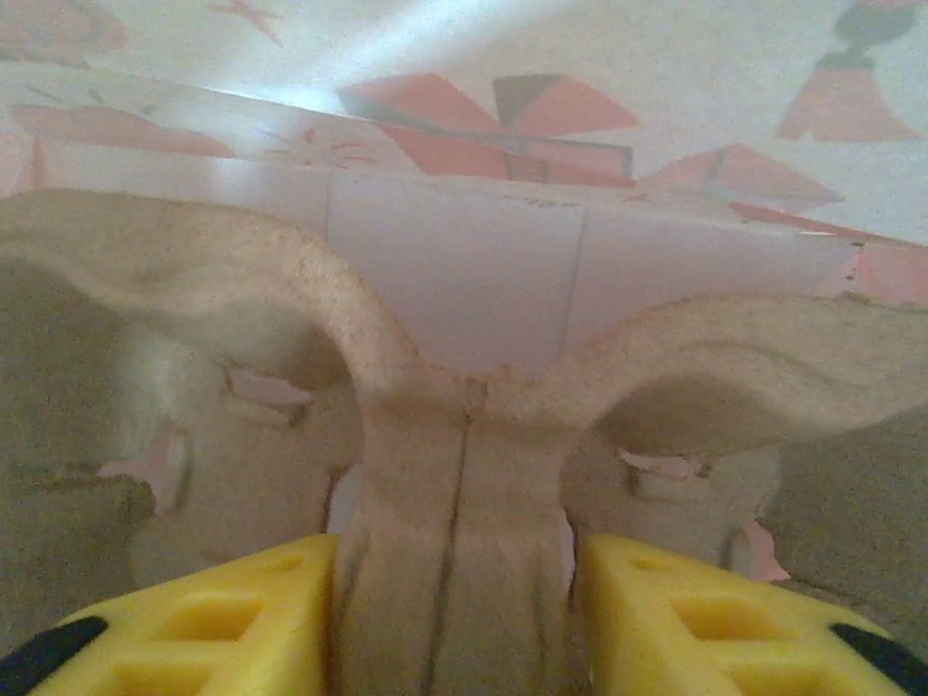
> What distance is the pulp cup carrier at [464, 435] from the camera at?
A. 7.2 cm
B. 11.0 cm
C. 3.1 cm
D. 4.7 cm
A
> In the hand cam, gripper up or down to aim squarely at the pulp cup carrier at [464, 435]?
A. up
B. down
A
